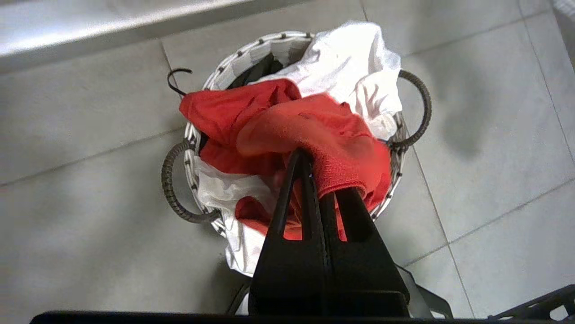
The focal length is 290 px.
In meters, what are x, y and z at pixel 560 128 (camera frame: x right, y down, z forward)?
(0.982, -0.131, 1.057)

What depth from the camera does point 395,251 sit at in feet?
2.920

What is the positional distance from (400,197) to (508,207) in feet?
1.334

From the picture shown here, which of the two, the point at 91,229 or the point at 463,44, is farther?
the point at 463,44

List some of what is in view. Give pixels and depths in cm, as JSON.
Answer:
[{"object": "small dark hook", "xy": [169, 83], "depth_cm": 77.6}, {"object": "laundry basket", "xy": [190, 134], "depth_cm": 44.2}, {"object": "white cloth", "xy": [354, 54], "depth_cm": 48.8}]

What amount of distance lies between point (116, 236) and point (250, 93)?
55.1cm

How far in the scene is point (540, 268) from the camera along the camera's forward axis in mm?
988

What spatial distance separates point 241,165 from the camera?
44.3 centimetres

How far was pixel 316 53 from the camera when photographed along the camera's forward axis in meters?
0.479

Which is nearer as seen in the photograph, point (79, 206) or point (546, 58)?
point (79, 206)

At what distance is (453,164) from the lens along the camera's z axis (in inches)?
37.65

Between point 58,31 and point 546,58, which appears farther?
point 546,58

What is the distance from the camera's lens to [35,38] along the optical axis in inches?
24.59

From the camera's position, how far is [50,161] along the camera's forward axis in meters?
0.712

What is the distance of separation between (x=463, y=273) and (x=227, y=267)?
0.738 meters

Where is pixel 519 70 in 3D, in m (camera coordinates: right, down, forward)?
(0.819, -0.335, 1.038)

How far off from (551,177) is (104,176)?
142.1 centimetres

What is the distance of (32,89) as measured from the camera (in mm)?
708
